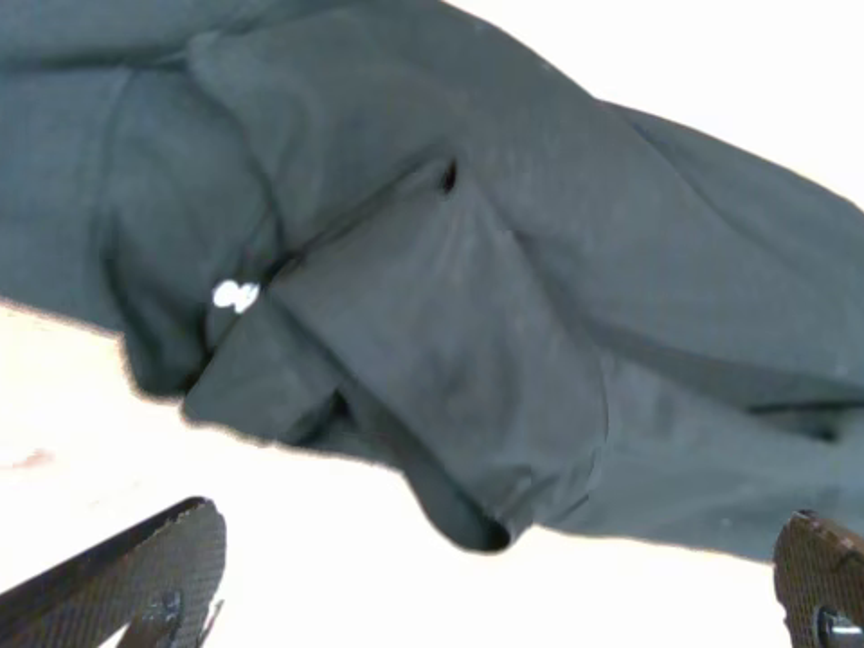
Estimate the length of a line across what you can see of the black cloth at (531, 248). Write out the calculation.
Actual size ≈ 19.5 cm
Edges: (416, 493), (601, 103)
Size in the image = √((601 - 416)² + (493 - 103)²) = 432 px
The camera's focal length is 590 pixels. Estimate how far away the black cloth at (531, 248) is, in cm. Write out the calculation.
Depth = focal length × actual size / size in the image = 590 × 19.5 / 432 = 26.6 cm
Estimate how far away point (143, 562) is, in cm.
7.5
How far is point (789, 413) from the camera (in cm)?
30.6
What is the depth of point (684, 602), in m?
0.31
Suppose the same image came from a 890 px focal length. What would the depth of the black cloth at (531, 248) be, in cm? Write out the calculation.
Depth = focal length × actual size / size in the image = 890 × 19.5 / 432 = 40.2 cm
